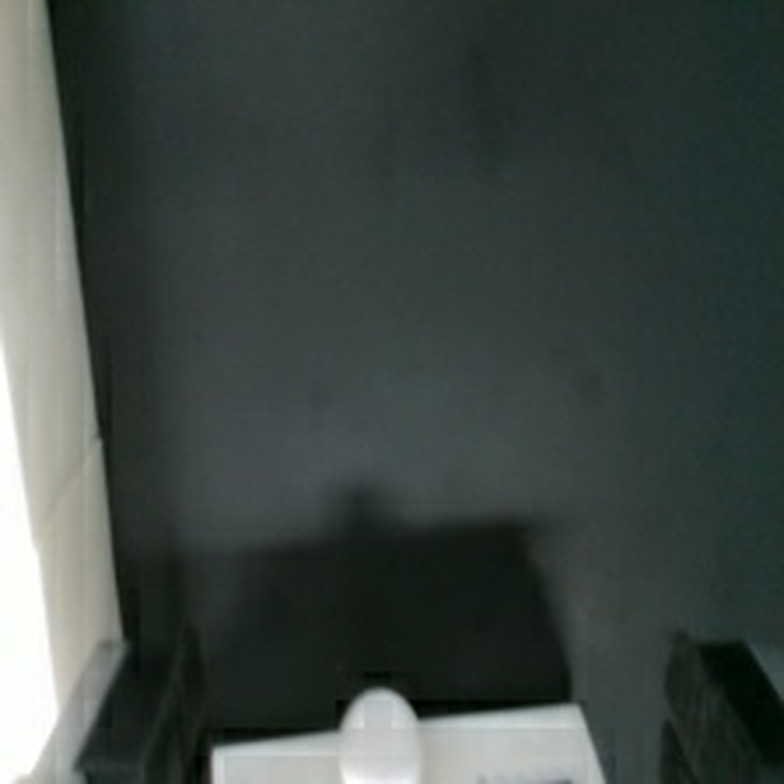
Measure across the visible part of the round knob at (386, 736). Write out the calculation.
True span ≈ 1.8 cm
Edges: (341, 736), (418, 736)
Span in pixels = 418 − 341 = 77 px
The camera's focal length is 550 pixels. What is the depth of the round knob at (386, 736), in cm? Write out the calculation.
Depth = focal length × true span ÷ span in pixels = 550 × 1.8 ÷ 77 = 12.9 cm
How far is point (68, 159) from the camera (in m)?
0.12
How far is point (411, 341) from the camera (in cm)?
13.2
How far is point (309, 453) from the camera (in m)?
0.14
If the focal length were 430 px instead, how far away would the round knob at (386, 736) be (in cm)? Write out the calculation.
Depth = focal length × true span ÷ span in pixels = 430 × 1.8 ÷ 77 = 10.1 cm
